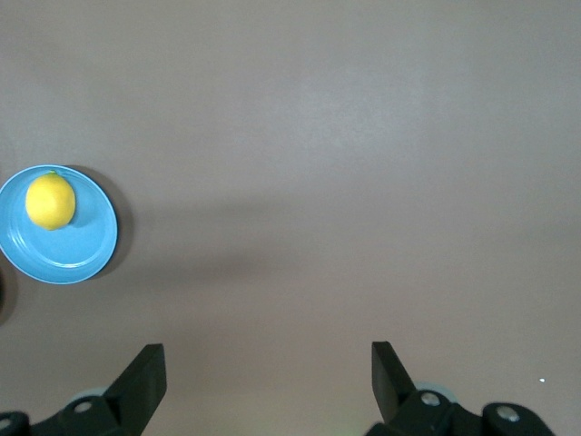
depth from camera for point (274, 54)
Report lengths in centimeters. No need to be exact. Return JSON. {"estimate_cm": 55}
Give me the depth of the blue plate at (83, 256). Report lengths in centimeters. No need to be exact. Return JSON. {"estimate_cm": 59}
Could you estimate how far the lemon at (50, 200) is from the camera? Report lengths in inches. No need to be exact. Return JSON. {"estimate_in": 21}
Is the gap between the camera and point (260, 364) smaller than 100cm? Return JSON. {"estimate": true}
